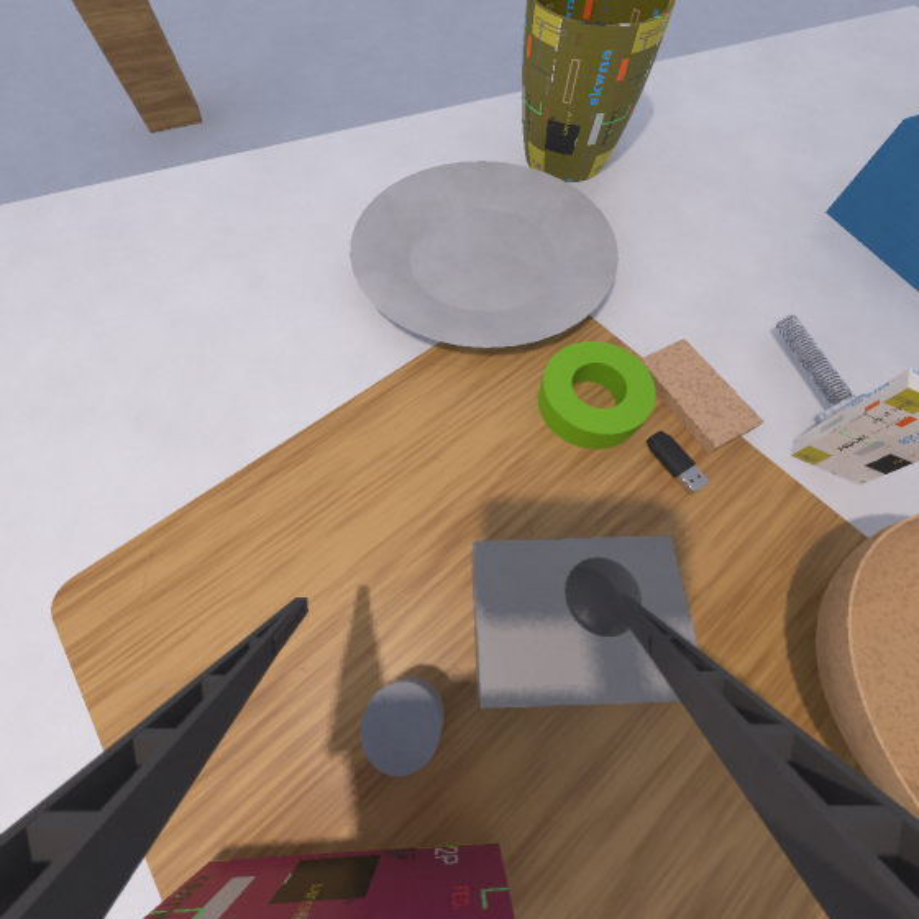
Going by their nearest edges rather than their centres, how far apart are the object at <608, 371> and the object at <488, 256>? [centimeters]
Around 1.3 centimetres
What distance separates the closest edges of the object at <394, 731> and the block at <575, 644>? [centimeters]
Around 1.6 centimetres
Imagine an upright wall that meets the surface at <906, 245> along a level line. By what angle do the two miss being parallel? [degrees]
Around 0°
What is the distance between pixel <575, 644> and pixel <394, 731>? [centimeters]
Around 7.8 centimetres
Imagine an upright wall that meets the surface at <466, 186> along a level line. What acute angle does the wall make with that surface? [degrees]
Around 74°
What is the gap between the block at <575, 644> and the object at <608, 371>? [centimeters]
Around 6.0 centimetres
